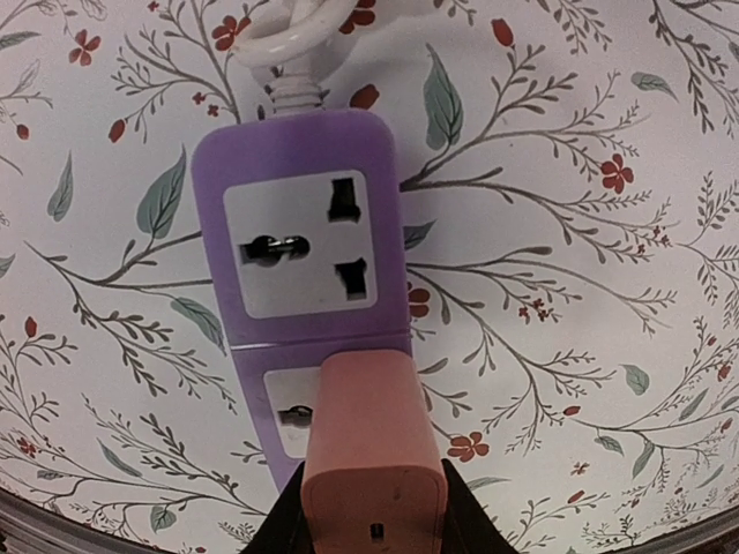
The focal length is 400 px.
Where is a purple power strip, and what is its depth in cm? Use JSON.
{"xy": [335, 141], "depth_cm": 8.2}
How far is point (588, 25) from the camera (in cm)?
10.1
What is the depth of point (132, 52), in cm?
9.9
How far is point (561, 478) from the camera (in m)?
0.17
